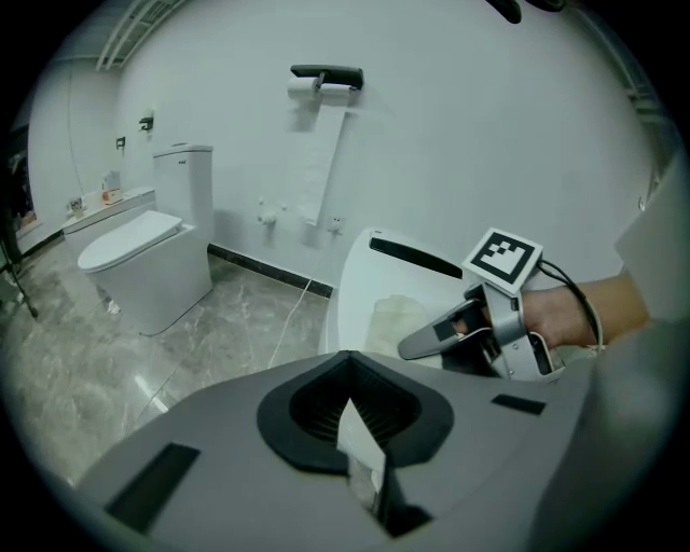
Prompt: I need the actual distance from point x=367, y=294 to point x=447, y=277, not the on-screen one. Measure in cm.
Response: 26.7

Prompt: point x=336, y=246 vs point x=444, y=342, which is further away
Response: point x=336, y=246

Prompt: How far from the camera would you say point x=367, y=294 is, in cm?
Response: 29.6

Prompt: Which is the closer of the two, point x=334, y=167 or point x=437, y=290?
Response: point x=437, y=290

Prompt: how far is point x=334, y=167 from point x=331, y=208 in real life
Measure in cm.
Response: 17.8

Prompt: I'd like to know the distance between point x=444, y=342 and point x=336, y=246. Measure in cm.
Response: 68.4

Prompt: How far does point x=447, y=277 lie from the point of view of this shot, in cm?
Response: 40.6

